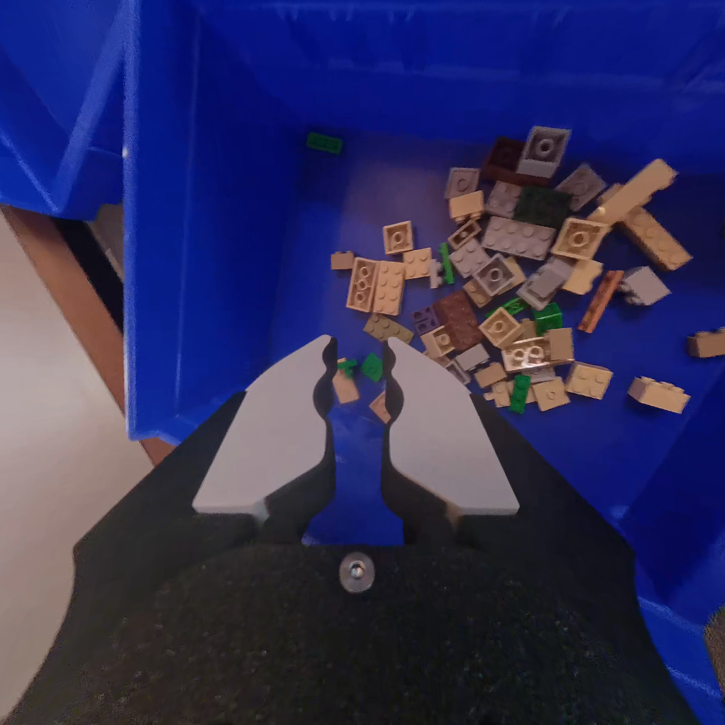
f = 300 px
In this image, the depth of the spot at 162,26 is roughly 12.1 centimetres.
Looking through the camera, the spot at 571,52 is about 10.1 centimetres away.
The range from the camera to the spot at 214,19 is 13.0 centimetres.
Between the spot at 323,401 and the spot at 608,489, the one lying at greater depth is the spot at 608,489.
The distance between the lens and the spot at 71,485 is 29.0 centimetres.
The distance between the lens and the spot at 336,414 is 23.3 centimetres.
The distance separating the spot at 336,414 and the spot at 71,485 is roughly 27.5 centimetres.
